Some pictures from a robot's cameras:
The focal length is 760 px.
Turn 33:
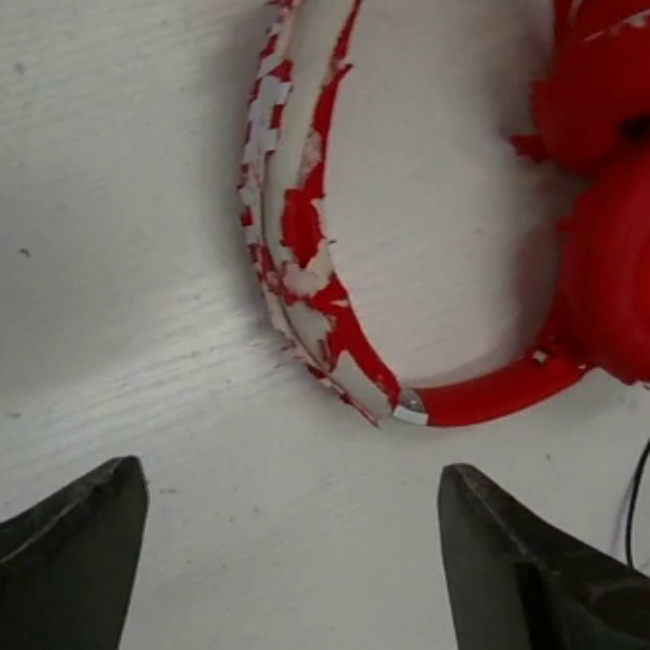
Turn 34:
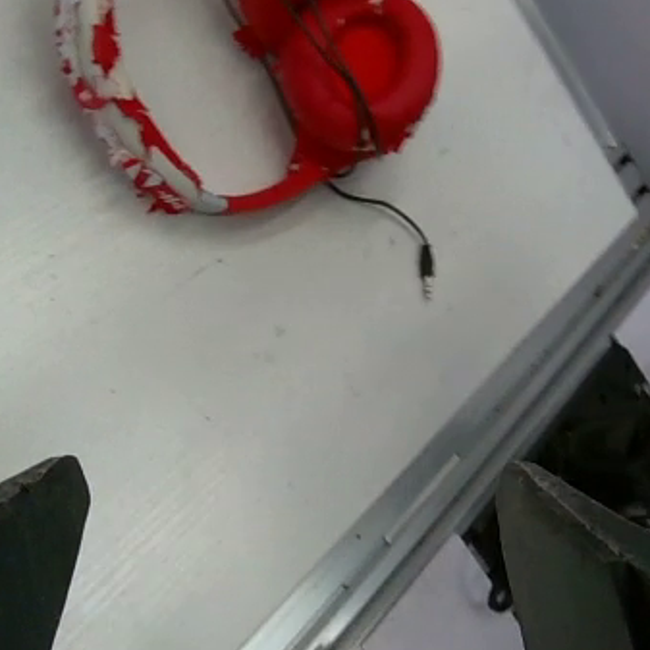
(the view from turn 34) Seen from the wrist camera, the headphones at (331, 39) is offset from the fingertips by 11 millimetres to the right.
